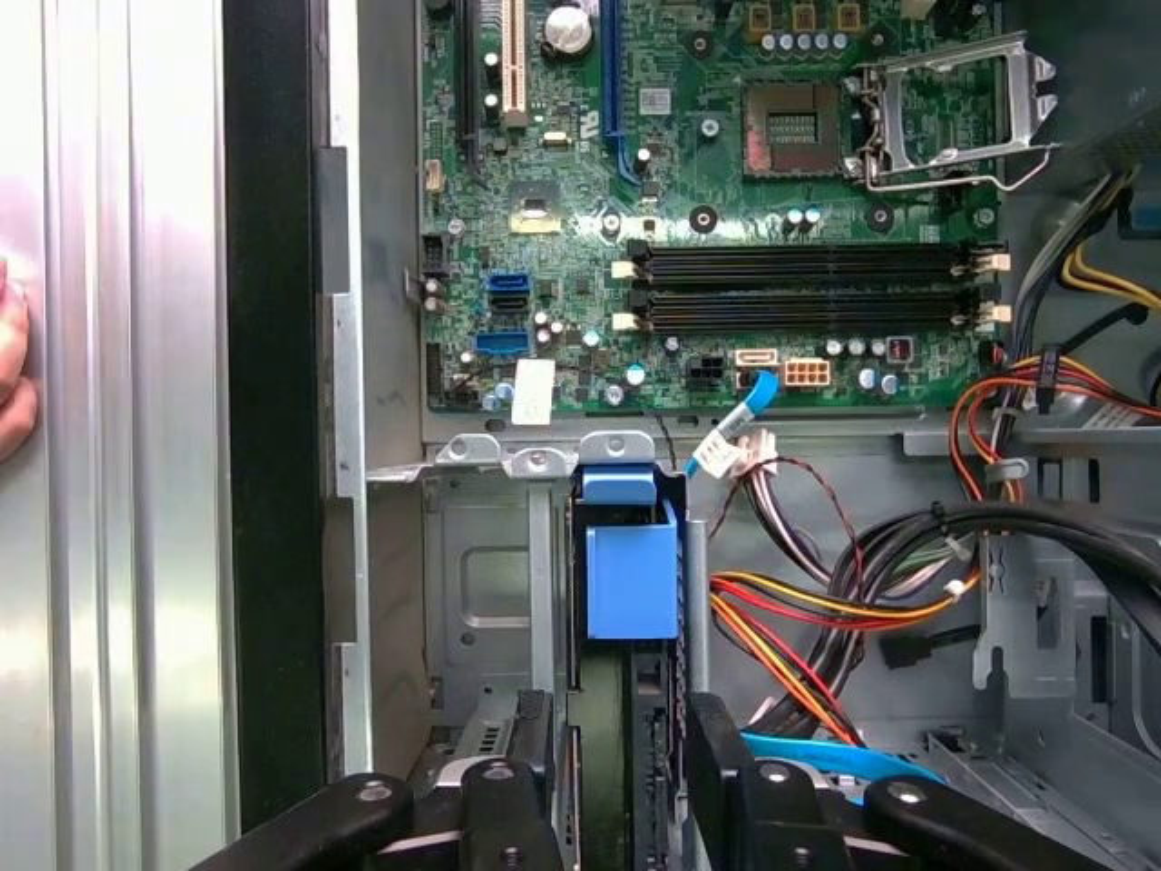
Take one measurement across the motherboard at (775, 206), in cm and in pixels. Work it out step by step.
Actual size ≈ 24.4 cm
Edge pixels: (421, 206), (996, 206)
Apparent size = 996 - 421 = 575 px
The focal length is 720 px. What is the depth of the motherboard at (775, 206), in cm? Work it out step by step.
Distance = focal length × actual size / apparent size = 720 × 24.4 / 575 = 30.6 cm
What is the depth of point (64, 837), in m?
0.33
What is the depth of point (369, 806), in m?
0.10
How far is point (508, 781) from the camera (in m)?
0.11
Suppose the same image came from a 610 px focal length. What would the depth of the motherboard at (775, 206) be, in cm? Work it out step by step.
Distance = focal length × actual size / apparent size = 610 × 24.4 / 575 = 25.9 cm
